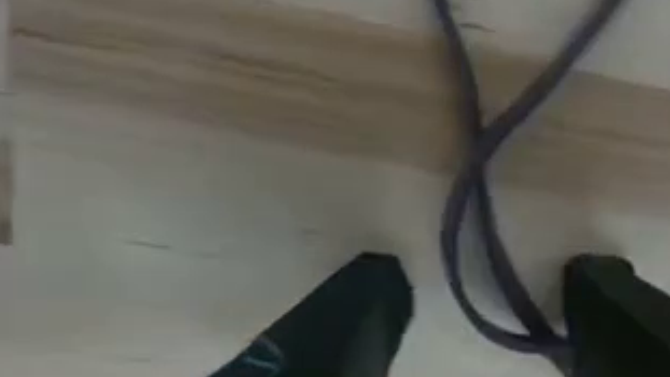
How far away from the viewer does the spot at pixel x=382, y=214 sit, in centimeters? 10cm
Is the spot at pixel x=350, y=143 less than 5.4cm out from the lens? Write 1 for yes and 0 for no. 0
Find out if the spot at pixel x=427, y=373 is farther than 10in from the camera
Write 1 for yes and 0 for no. 0
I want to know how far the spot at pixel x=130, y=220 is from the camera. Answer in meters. 0.10m
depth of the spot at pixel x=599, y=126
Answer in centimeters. 9cm
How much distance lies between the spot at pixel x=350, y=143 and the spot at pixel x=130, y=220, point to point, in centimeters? 3cm
